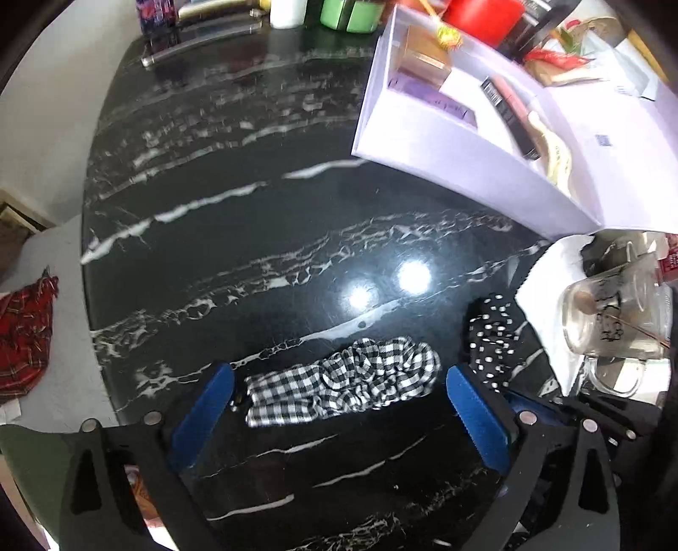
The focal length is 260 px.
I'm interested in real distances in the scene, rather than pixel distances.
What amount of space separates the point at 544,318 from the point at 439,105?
0.195m

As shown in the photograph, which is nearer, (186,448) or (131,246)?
(186,448)

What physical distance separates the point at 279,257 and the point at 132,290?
0.300ft

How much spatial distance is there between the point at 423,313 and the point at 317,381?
0.245 ft

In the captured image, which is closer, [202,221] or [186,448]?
[186,448]

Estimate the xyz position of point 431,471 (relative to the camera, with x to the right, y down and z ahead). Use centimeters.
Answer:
(6.0, 11.9, 12.9)

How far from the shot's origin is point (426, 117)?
0.111 metres

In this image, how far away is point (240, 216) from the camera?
136 millimetres

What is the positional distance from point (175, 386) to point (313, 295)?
0.303ft

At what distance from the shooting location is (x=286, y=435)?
119 mm

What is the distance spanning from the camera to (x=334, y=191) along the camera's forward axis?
150 millimetres

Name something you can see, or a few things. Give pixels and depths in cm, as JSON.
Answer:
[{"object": "tabletop", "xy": [263, 237], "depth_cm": 13.6}, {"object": "checked scrunchie", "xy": [343, 384], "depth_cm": 10.8}]

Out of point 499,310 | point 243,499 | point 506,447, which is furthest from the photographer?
point 499,310

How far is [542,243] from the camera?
0.183 meters

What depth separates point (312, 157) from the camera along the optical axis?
0.496 feet

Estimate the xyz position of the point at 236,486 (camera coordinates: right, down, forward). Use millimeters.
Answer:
(-58, 114, 107)

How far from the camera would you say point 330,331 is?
13.4cm

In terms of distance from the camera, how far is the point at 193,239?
0.128 meters
